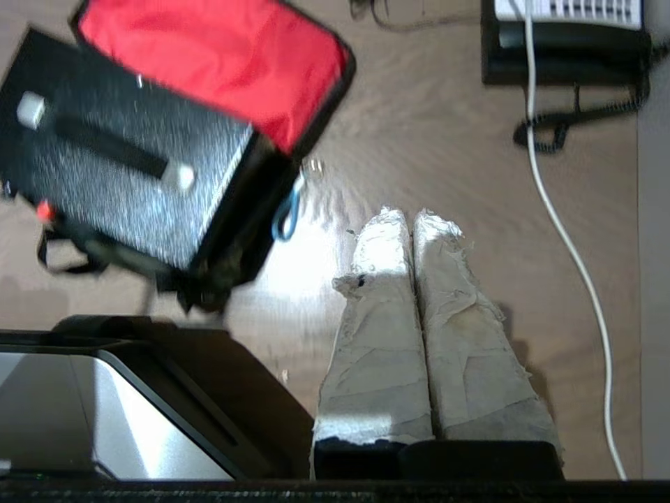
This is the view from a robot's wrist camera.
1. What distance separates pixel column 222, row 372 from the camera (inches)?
24.6 inches
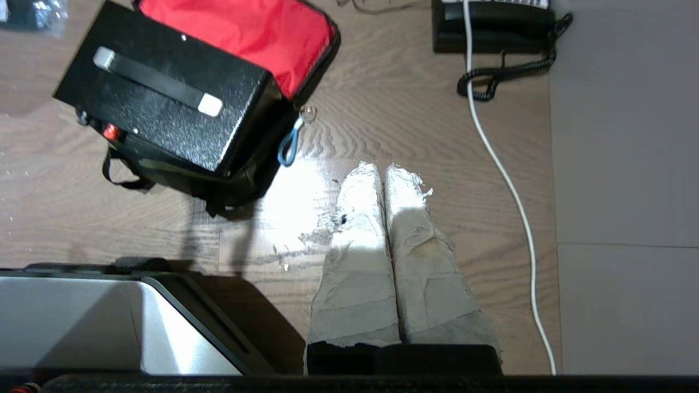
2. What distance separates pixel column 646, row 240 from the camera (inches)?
17.2 inches
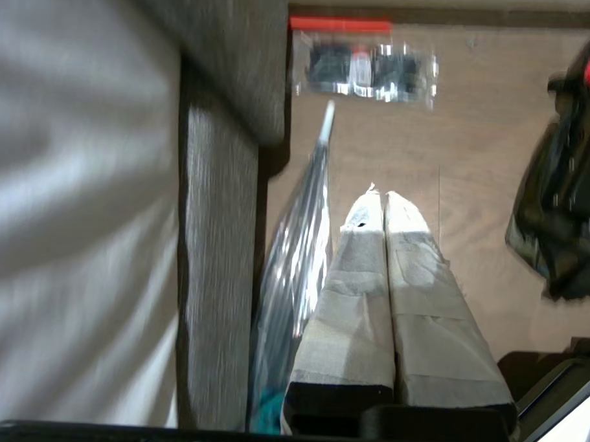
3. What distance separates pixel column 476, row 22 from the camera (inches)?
25.6 inches
